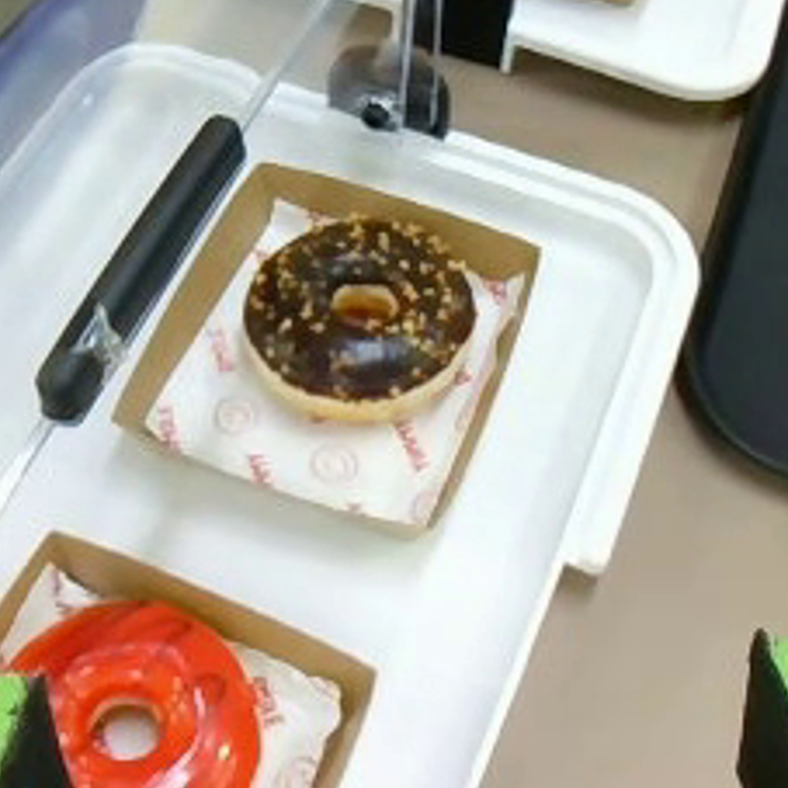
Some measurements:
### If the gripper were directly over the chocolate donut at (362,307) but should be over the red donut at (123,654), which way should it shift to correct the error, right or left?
left

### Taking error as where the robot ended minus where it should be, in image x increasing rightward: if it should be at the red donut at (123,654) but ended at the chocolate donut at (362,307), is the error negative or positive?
positive

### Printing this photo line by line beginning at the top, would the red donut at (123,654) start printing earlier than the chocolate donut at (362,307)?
no

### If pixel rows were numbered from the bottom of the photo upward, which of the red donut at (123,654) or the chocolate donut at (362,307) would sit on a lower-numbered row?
the red donut

